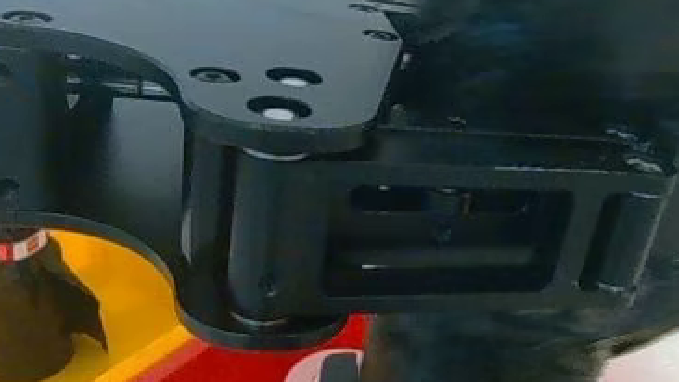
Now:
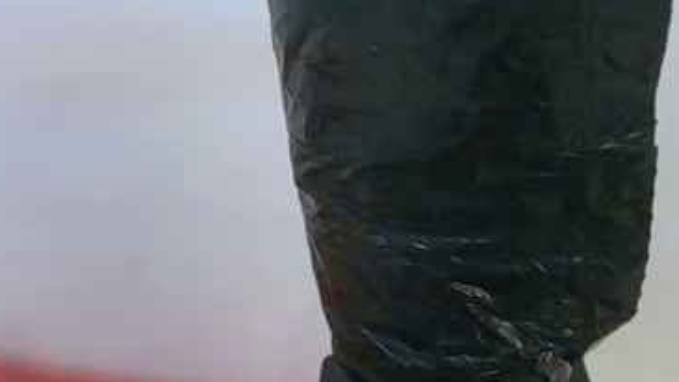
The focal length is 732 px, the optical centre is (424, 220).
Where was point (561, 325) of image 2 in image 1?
on the gripper
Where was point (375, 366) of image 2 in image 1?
on the gripper
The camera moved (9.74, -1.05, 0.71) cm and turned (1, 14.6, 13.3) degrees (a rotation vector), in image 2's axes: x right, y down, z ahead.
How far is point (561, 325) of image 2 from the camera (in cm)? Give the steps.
Same point in image 1: it moves with the camera, so can't triangulate
Depth ≈ 11.3 cm
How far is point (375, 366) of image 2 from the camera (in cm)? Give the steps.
Same point in image 1: it moves with the camera, so can't triangulate
Depth ≈ 12.2 cm
